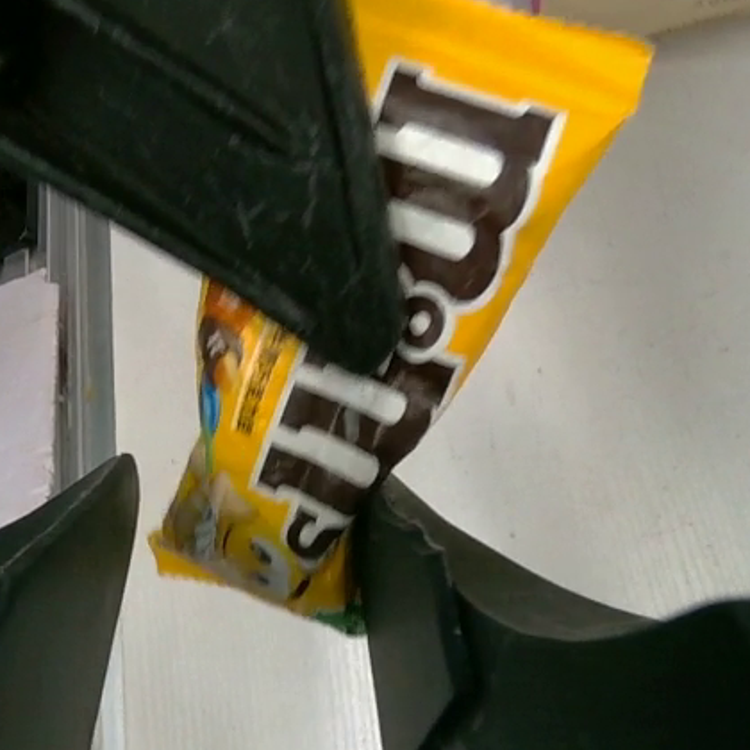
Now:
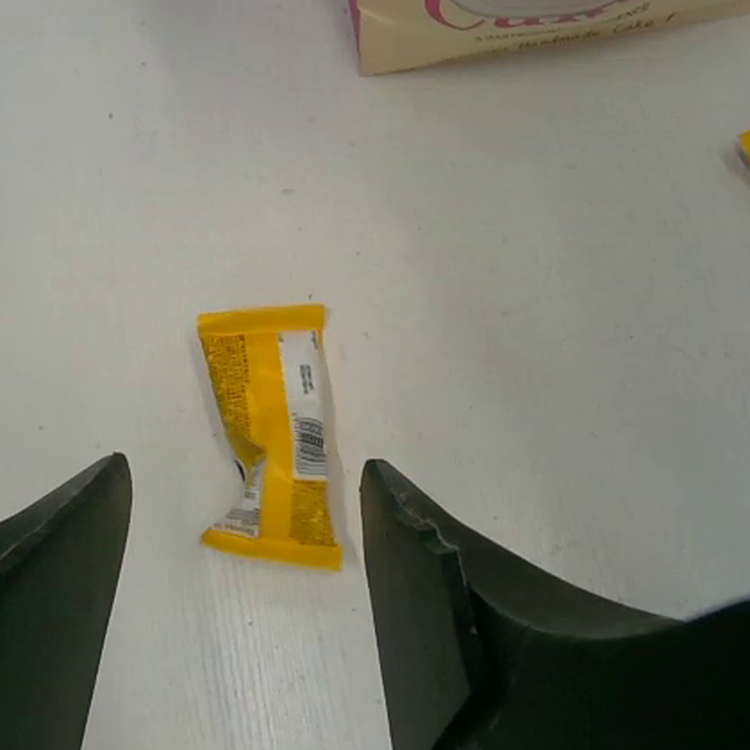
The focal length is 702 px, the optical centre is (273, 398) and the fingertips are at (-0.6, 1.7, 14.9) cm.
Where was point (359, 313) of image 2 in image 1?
[534, 346]
